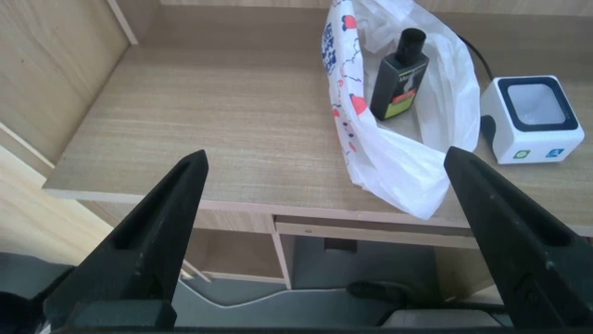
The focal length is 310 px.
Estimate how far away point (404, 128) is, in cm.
42.6
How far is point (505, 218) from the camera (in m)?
0.089
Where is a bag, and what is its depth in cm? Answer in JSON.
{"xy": [394, 163], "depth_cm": 30.0}
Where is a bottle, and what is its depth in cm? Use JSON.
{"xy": [404, 64], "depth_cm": 36.7}
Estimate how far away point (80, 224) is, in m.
0.583
